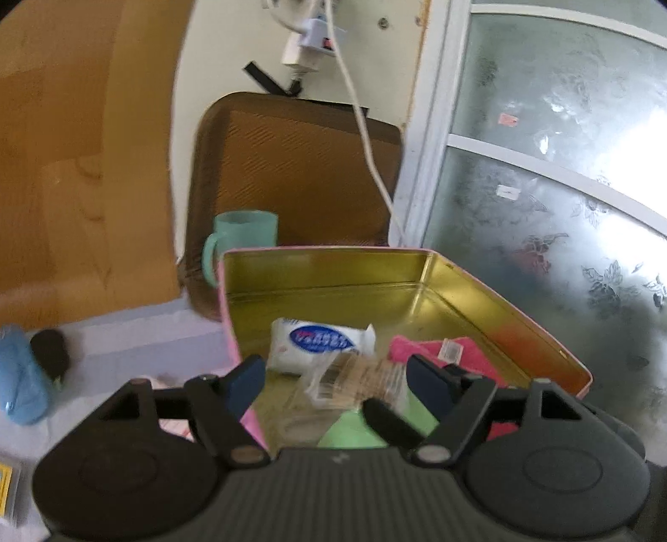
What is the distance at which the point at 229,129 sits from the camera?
13.58 inches

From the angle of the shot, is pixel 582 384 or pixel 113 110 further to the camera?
pixel 113 110

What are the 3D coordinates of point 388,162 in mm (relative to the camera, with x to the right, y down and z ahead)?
(96, -192, 526)

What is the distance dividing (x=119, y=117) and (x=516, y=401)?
422mm

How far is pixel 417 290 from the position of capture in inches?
18.42

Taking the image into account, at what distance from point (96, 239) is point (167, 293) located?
13.0 cm

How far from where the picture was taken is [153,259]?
14.77 inches

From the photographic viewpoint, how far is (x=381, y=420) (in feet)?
0.436

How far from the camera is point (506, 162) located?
413 millimetres

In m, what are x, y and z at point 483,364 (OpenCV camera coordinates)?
(0.166, 0.103, 0.310)

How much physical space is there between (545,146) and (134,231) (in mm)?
579

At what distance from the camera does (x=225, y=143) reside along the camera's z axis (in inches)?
13.80

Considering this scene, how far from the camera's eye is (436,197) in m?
0.540

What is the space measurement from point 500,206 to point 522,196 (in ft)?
0.136

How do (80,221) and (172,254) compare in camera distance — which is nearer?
(80,221)

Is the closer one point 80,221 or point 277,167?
point 80,221

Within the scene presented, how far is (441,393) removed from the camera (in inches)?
4.40

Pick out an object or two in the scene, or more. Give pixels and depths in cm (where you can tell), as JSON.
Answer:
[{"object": "white tissue pack", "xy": [318, 343], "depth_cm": 29.9}, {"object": "green cloth", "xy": [375, 428]}, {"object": "pink tin", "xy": [518, 330], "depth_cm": 31.2}, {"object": "teal mug", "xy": [244, 233], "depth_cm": 35.7}, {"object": "pink cloth", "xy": [459, 354], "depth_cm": 31.0}]
